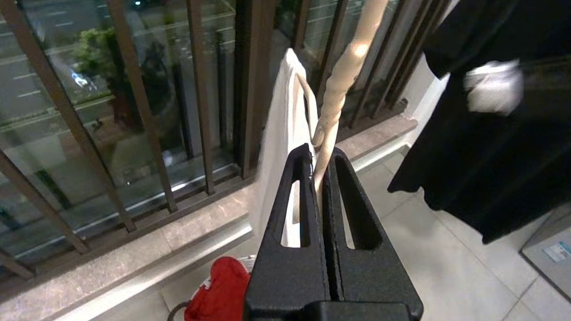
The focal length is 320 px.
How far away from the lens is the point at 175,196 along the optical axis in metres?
0.97

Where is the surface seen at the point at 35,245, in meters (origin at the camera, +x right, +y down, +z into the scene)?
(-0.635, 0.217, 0.790)

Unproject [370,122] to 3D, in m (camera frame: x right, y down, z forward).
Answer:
(0.363, -0.166, 1.352)

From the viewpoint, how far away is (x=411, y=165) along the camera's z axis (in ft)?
2.64

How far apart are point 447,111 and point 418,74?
2.343 feet

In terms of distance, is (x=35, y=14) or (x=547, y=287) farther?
(x=547, y=287)

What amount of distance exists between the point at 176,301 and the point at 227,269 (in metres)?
0.33

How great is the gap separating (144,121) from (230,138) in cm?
29.7

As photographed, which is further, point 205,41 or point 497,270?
point 497,270

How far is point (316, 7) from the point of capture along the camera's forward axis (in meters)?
0.77

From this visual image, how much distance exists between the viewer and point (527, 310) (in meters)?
1.22

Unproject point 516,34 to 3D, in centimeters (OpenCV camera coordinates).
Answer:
(39.7, -21.7, 53.6)

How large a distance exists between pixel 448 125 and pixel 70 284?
1.01 meters

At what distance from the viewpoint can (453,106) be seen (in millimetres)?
658

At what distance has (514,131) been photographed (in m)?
0.61

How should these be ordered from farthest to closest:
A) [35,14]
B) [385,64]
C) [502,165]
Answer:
[385,64], [502,165], [35,14]

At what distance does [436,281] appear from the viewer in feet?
3.97

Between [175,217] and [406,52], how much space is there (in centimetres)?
100.1

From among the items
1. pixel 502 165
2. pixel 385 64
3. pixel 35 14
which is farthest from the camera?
pixel 385 64

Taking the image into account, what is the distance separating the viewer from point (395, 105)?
1407mm

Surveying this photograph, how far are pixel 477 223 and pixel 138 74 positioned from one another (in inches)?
33.83

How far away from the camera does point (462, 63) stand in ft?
2.00

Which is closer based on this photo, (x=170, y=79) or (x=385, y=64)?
(x=170, y=79)
